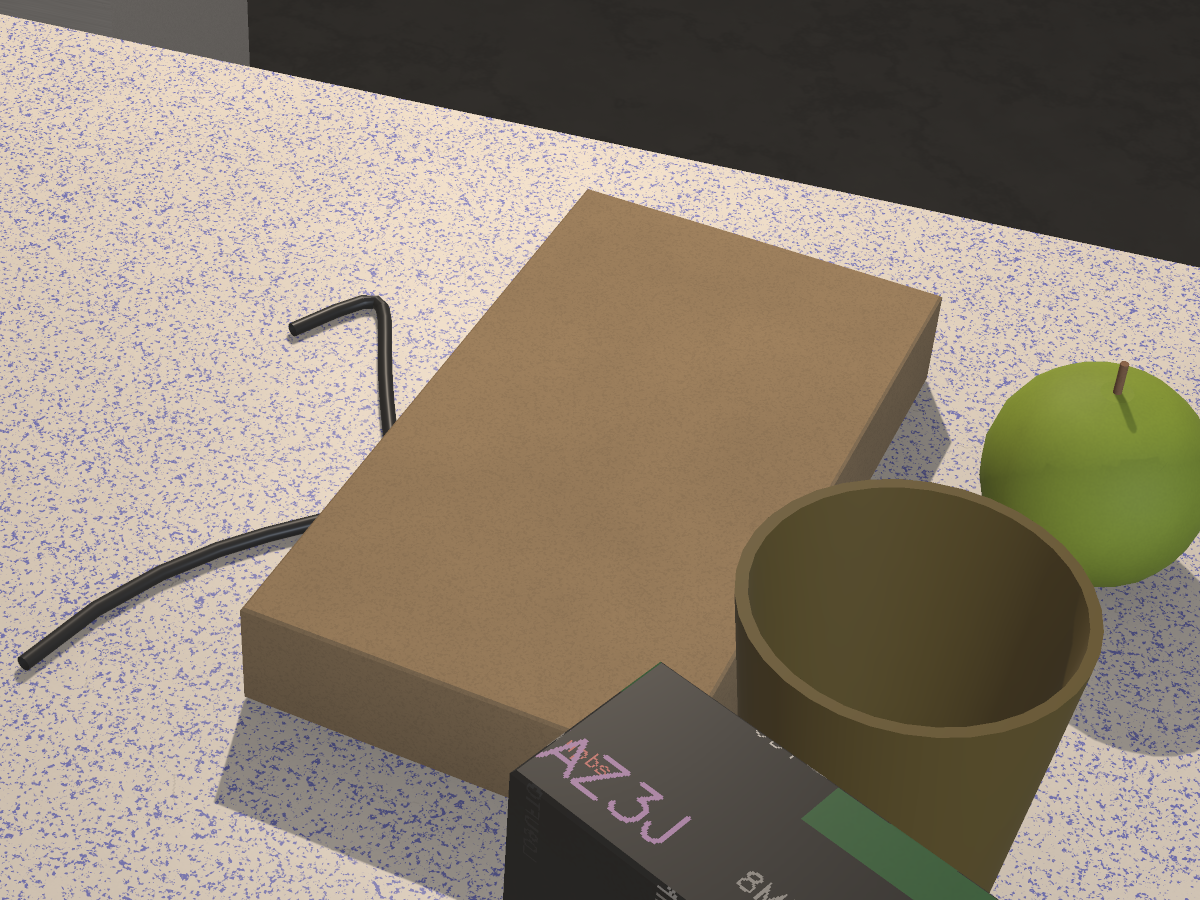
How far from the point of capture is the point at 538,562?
2.090 feet

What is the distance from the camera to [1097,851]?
24.27 inches

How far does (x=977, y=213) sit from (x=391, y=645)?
139.7 centimetres

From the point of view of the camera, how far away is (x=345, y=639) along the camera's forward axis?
61.1cm

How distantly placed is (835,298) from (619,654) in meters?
0.17

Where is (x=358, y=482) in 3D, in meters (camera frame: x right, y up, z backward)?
(-0.066, -0.009, -0.657)

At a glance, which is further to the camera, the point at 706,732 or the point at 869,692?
the point at 869,692

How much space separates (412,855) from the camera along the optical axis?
0.60 metres

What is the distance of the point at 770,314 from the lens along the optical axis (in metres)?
0.73

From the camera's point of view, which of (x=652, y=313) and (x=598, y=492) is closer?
(x=598, y=492)

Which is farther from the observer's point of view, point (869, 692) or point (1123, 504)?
point (1123, 504)

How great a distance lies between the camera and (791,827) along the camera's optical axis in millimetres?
391

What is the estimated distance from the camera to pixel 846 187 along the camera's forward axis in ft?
6.42

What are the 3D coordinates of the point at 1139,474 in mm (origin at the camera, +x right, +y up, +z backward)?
(147, -7, -652)

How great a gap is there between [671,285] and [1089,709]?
0.603ft

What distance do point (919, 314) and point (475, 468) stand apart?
0.510ft

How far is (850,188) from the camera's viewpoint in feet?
6.41

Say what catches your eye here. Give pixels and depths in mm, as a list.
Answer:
- box (582, 489): 660 mm
